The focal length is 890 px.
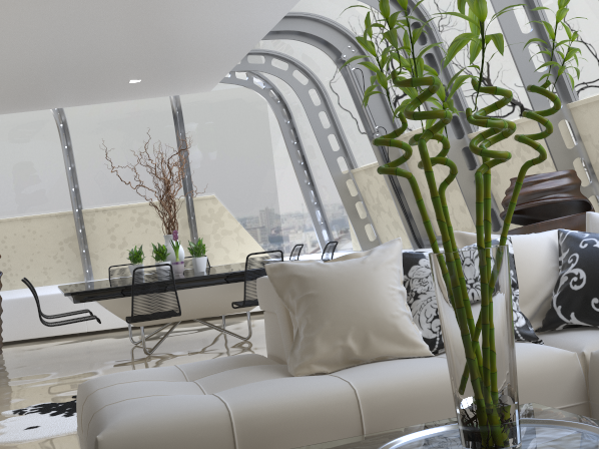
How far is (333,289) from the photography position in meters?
3.61

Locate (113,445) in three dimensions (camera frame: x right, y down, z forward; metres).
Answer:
(-0.60, 0.72, 2.90)

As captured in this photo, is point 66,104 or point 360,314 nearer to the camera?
point 360,314

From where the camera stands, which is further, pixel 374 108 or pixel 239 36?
pixel 374 108

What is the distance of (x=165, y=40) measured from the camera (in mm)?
7992

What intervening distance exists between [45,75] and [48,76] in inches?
2.5

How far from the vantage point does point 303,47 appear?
398 inches

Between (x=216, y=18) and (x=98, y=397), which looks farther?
(x=216, y=18)

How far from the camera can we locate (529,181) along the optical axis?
5439 mm

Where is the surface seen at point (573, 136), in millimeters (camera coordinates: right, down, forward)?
(2030, -650, 6560)

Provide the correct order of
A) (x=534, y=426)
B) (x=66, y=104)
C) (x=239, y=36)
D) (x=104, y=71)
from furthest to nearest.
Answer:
(x=66, y=104), (x=104, y=71), (x=239, y=36), (x=534, y=426)

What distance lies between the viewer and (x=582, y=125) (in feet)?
20.7

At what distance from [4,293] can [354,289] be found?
9.72 meters

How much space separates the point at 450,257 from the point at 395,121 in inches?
282

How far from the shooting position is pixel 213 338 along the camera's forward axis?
9.86 m

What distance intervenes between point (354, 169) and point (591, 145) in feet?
15.0

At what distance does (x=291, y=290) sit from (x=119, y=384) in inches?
32.9

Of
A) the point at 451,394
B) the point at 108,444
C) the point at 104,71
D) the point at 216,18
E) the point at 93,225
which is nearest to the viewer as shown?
the point at 108,444

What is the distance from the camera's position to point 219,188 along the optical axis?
12.5m

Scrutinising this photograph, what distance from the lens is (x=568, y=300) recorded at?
3.74 metres

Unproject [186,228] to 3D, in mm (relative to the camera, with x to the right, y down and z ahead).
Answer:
(-1585, 49, 12517)

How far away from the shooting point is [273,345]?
13.9ft

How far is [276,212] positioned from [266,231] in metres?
0.30
